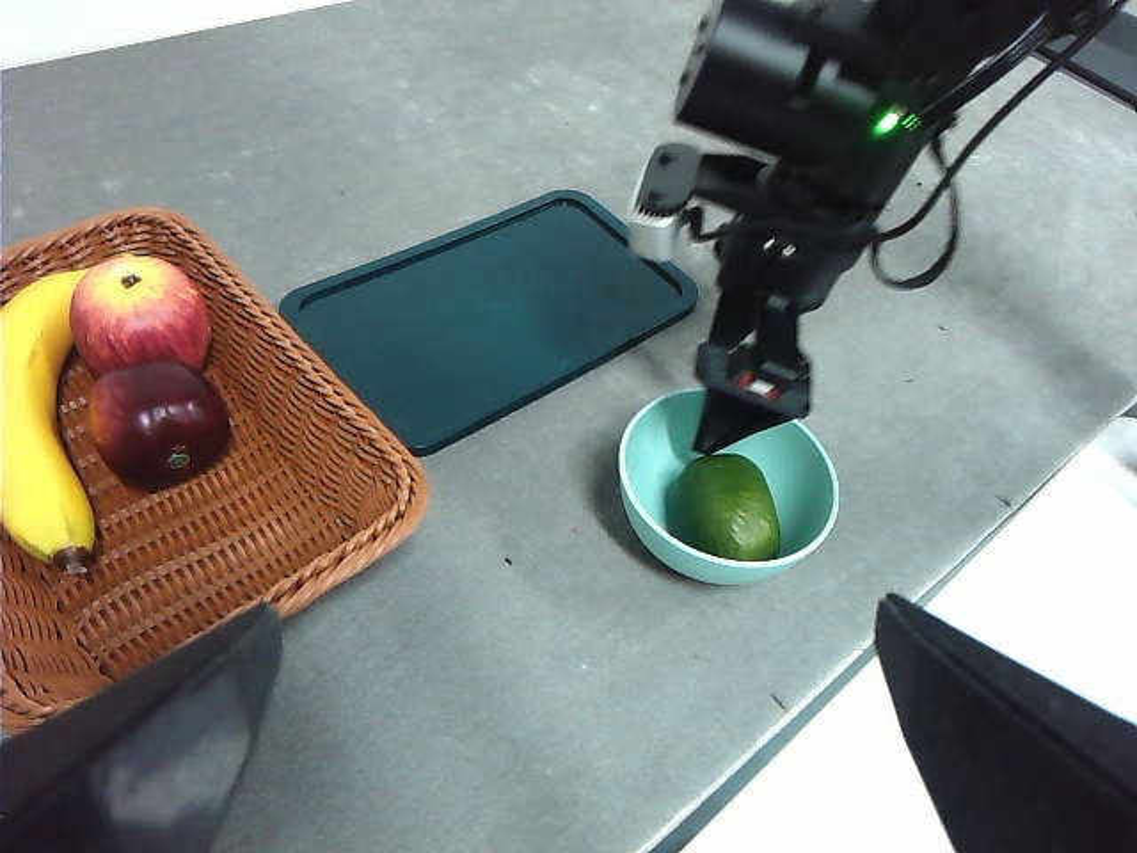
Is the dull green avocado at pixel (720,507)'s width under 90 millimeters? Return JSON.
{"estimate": true}
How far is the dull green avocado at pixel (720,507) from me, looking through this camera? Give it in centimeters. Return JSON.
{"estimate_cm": 43.9}
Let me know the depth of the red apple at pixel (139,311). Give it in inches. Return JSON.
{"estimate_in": 16.9}
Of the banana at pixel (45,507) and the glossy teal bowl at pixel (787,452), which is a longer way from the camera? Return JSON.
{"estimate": "glossy teal bowl"}
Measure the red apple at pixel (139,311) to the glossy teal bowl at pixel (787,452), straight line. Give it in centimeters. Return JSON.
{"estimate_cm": 36.3}
